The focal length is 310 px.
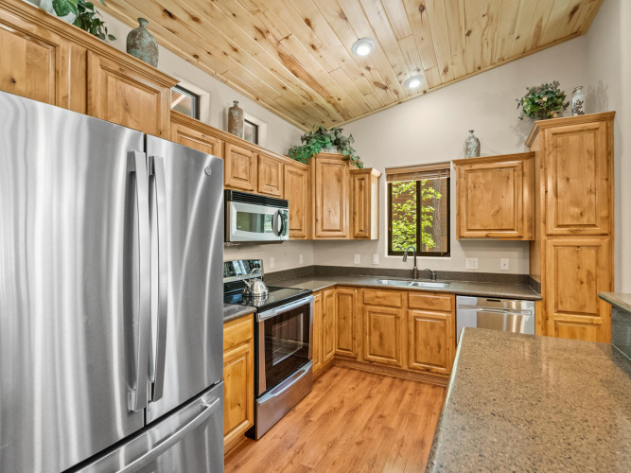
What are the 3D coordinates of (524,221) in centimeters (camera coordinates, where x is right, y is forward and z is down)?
(189, 267, -13)

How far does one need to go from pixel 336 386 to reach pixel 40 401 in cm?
232

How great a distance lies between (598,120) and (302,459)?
10.2ft

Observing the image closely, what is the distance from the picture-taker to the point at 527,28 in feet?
8.27

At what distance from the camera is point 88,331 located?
1.07 meters

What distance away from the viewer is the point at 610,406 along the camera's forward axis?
2.59ft

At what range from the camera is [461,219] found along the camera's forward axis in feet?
9.87

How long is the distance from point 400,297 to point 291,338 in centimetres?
113

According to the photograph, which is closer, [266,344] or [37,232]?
[37,232]

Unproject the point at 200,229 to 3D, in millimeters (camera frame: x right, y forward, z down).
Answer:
(-526, 1476, -33)

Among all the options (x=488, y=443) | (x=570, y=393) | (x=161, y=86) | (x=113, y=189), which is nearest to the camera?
(x=488, y=443)

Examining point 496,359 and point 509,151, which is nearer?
point 496,359

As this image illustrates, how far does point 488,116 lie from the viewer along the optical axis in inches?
122

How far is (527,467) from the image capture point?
59cm

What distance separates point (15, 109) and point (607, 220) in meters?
3.17

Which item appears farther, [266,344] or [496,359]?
[266,344]

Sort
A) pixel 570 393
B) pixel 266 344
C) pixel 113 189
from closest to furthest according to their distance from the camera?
pixel 570 393 < pixel 113 189 < pixel 266 344

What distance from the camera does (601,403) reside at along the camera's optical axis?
0.81 m

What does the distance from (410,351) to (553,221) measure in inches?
64.5

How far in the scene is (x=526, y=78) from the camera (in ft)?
9.72

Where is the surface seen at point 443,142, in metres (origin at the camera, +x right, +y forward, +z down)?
(1.41, 3.32, -1.03)

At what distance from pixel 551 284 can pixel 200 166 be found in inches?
101

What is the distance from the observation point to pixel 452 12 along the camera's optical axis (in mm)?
2194
